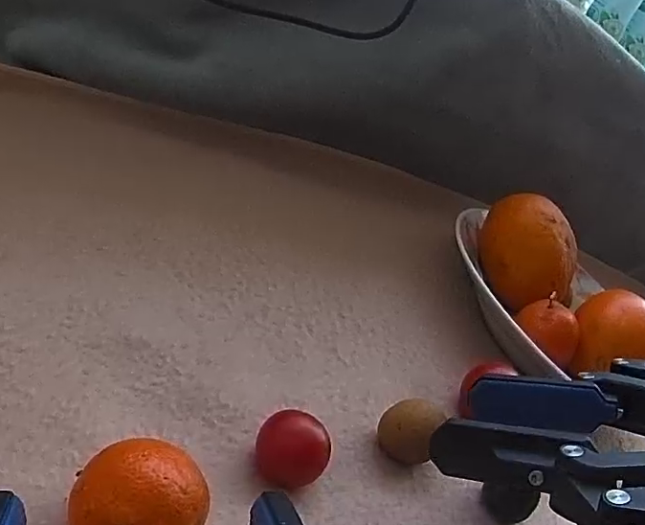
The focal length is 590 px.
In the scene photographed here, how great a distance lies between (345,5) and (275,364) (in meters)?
0.22

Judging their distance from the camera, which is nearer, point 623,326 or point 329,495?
point 329,495

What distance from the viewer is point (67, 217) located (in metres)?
0.23

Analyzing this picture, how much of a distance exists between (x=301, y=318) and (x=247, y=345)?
0.04 metres

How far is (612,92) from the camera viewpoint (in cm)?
41.7

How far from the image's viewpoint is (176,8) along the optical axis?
0.31 meters

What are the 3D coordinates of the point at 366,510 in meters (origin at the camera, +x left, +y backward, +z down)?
(-0.019, -0.192, 0.084)

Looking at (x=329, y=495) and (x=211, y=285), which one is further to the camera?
(x=211, y=285)

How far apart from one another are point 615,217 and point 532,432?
412mm

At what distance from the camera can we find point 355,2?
332 millimetres

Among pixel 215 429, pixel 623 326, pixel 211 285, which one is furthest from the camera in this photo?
pixel 623 326

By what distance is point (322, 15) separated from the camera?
13.06 inches

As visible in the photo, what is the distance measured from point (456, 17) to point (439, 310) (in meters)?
0.18

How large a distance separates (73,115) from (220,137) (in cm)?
9.0

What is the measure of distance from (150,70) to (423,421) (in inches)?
9.51

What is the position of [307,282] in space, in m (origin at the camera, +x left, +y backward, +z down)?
(0.007, -0.280, 0.009)

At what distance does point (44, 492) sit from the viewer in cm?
13.7

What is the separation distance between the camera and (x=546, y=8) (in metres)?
0.36

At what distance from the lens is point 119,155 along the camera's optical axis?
11.42 inches

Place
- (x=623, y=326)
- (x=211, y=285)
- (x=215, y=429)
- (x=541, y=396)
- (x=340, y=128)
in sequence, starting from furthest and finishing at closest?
(x=340, y=128) > (x=623, y=326) > (x=211, y=285) > (x=541, y=396) > (x=215, y=429)

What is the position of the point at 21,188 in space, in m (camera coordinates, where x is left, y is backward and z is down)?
(0.130, -0.234, -0.036)

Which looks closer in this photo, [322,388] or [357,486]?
[357,486]

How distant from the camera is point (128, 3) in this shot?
0.994ft
